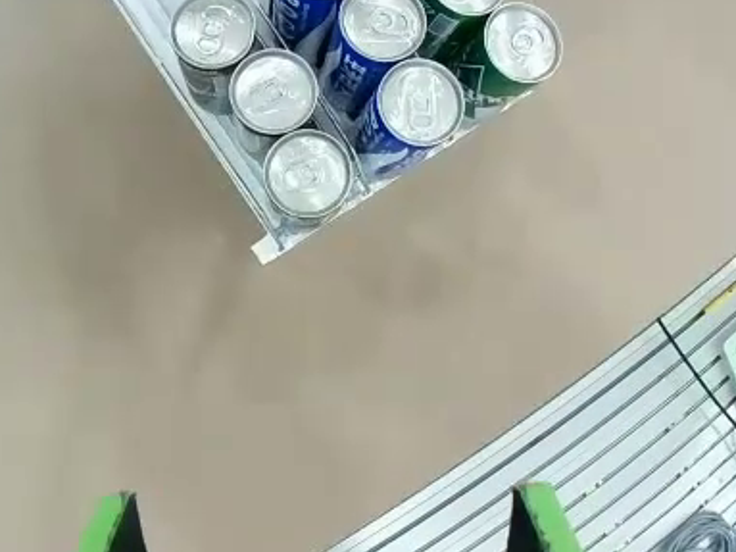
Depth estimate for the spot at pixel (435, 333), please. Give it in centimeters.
53.7cm

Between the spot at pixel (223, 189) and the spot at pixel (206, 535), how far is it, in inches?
10.6in

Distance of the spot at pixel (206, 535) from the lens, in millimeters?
507mm

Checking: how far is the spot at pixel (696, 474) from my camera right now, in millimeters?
733mm

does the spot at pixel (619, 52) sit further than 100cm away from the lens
no

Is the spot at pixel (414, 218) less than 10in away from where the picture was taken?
no

